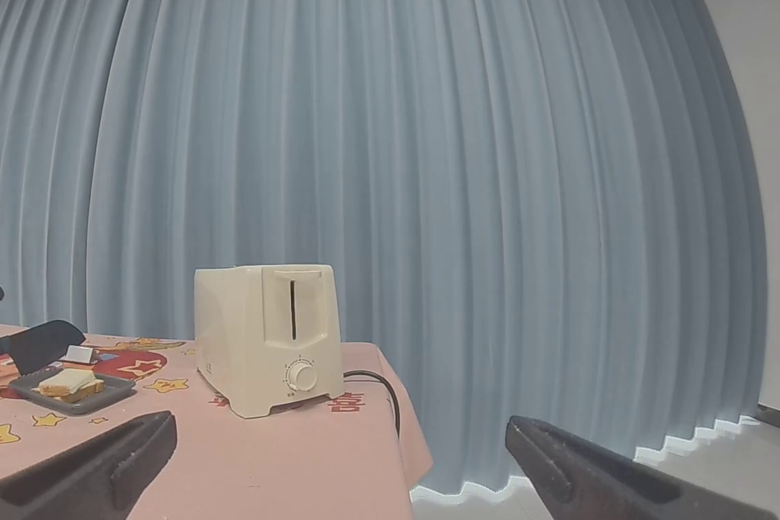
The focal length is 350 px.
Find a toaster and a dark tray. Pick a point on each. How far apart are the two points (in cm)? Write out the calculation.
Toaster: pixel (264, 321), depth ≈ 36.3 cm
Dark tray: pixel (115, 386), depth ≈ 40.0 cm
Gap in the image plane ≈ 24.1 cm
Depth gap = 40.0 - 36.3 = 3.7 cm
Straight-line distance = sqrt(gap in the image plane^2 + depth gap^2) = sqrt(24.1^2 + 3.7^2) = 24.4 cm
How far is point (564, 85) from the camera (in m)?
1.251
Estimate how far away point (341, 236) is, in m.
1.231
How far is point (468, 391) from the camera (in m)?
1.213
